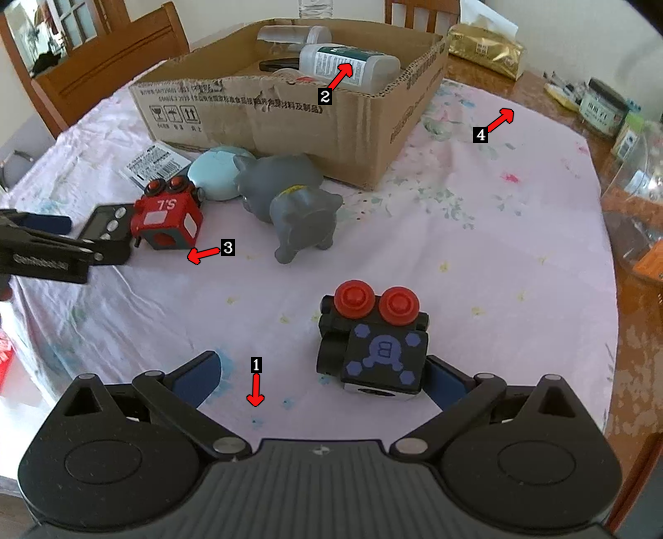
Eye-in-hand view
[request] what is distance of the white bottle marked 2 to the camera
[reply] 224 mm
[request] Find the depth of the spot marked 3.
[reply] 192 mm
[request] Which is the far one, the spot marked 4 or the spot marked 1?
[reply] the spot marked 4
